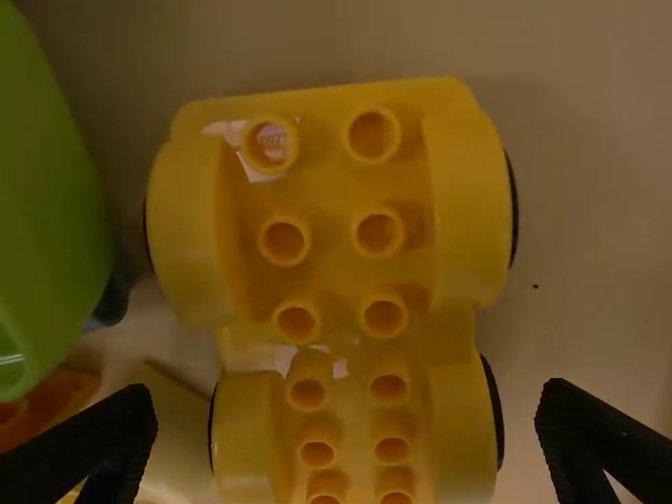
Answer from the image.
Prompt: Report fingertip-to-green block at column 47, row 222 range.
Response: approx. 2.7 inches

